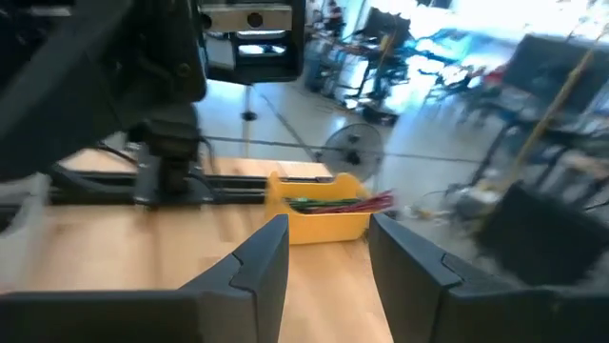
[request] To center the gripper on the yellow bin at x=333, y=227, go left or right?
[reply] right
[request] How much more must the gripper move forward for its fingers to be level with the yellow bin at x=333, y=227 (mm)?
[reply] roughly 383 millimeters
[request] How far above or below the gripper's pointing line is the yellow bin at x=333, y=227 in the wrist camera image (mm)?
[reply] 226 millimeters down
